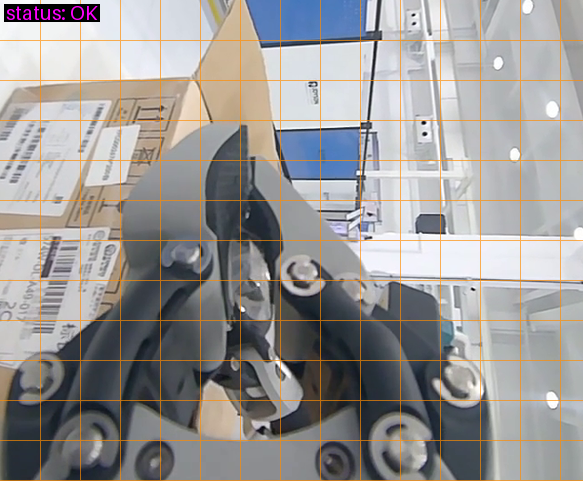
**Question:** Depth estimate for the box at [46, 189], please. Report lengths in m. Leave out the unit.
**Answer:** 0.269

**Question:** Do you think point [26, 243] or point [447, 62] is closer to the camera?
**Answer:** point [26, 243]

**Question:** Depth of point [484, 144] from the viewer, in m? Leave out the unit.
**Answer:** 6.712

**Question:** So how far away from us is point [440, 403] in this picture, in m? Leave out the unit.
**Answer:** 0.078

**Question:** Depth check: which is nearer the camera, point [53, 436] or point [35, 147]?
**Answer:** point [53, 436]

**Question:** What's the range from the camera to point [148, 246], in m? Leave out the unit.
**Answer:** 0.095

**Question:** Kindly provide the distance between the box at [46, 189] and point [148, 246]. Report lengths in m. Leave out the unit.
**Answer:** 0.220

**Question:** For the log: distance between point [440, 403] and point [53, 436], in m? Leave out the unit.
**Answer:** 0.063

